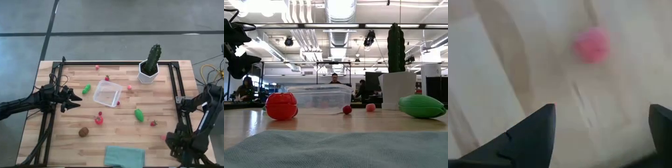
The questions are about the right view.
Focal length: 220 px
Prompt: To get the pink ball located at column 591, row 44 straight ahead of the gripper, up or down in its camera view?
Response: Up.

Prompt: What's the forward offset of the pink ball located at column 591, row 44 from the fingertips along the tool axis?
Response: 83 millimeters.

Prompt: L/R offset to the pink ball located at column 591, row 44 from the tips?
Response: 7 millimeters left.

